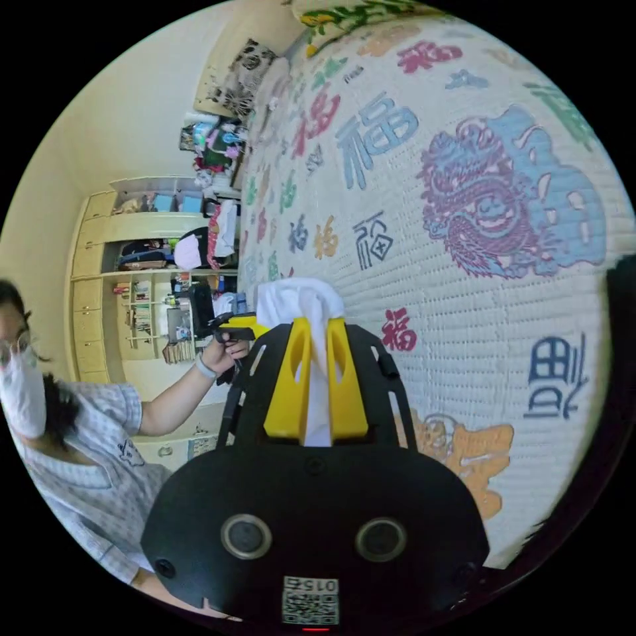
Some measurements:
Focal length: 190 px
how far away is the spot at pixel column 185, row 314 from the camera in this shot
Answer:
208.1 centimetres
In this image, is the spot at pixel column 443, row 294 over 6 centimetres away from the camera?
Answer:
yes
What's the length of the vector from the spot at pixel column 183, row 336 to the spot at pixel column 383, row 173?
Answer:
282.9 centimetres
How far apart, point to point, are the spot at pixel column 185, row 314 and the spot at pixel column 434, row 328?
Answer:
268.1 centimetres
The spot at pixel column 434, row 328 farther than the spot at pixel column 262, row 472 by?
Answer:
10.8 centimetres
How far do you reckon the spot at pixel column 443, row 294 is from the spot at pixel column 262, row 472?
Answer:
17.1 centimetres
